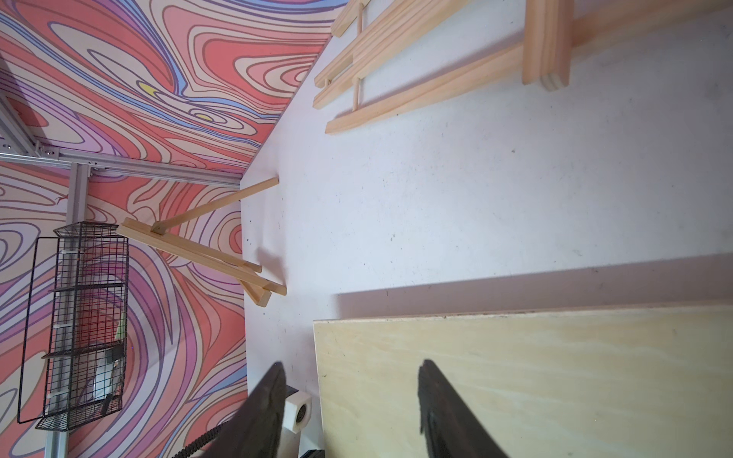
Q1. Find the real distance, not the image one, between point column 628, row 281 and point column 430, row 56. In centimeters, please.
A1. approx. 22.2 centimeters

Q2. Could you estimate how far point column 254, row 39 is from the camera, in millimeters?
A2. approx. 429 millimeters

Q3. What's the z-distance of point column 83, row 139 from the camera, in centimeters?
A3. approx. 61.9 centimeters

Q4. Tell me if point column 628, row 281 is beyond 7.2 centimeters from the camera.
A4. yep

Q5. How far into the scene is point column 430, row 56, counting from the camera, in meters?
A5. approx. 0.244 meters

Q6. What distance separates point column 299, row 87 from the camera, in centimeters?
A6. approx. 53.0 centimeters

